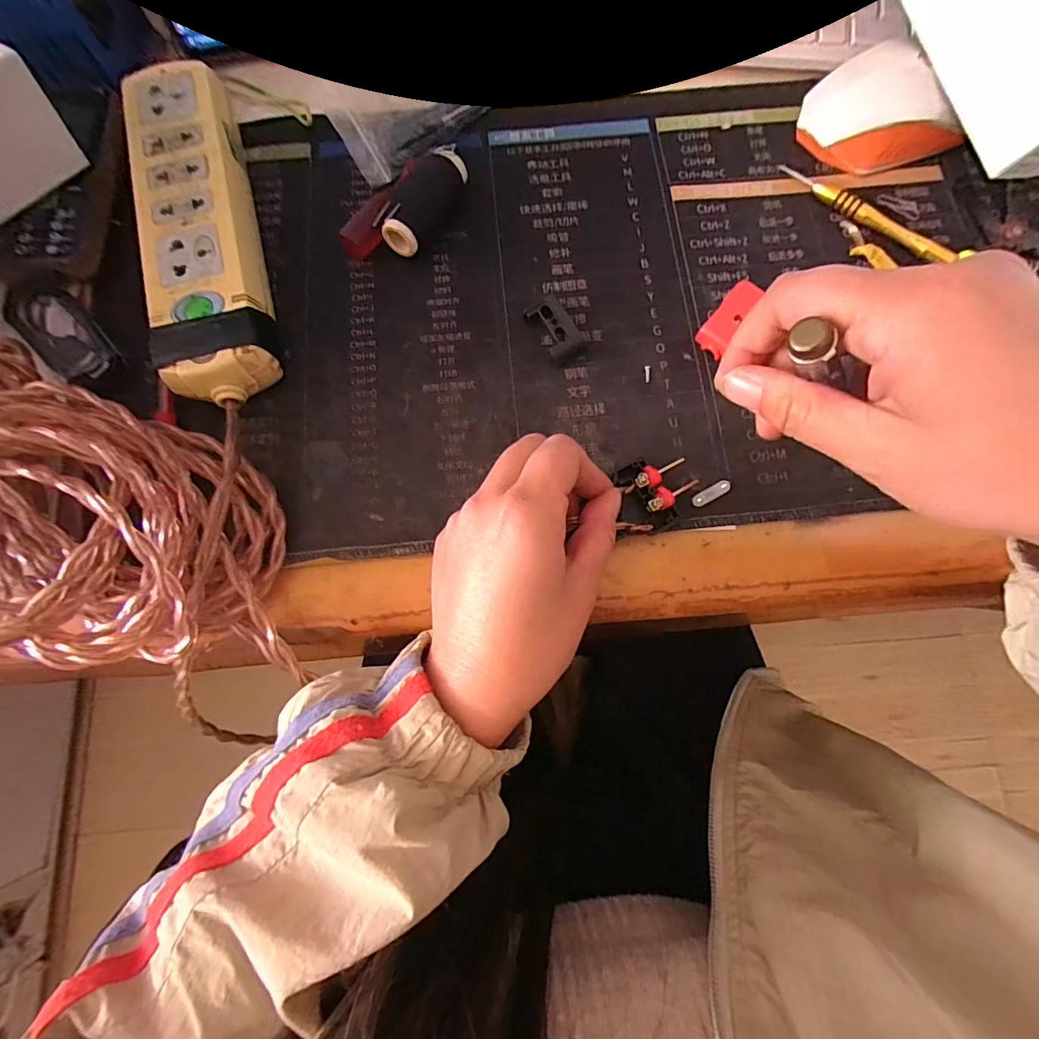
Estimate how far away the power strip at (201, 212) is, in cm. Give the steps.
Endpoints: (175, 61), (223, 406)
True size ≈ 19.8 cm
Size in the image = sqrt((223 - 175)^2 + (406 - 61)^2) = 348 px
Focal length ≈ 480 px
Depth = focal length * true size / size in the image = 480 * 19.8 / 348 = 27.3 cm
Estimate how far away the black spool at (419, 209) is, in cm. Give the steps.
Endpoints: (452, 148), (394, 253)
True size ≈ 7.0 cm
Size in the image = sqrt((452 - 394)^2 + (253 - 148)^2) = 120 px
Depth = focal length * true size / size in the image = 480 * 7.0 / 120 = 28.0 cm
